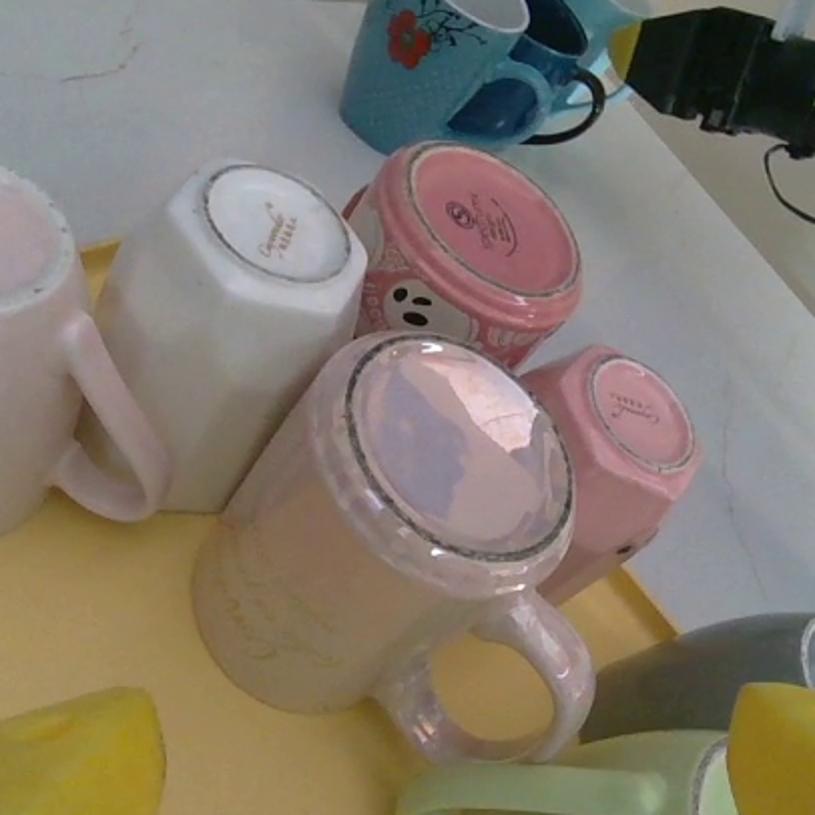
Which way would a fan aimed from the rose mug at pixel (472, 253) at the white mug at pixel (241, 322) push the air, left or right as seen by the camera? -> left
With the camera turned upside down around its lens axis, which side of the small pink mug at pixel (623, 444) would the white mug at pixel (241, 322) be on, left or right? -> right
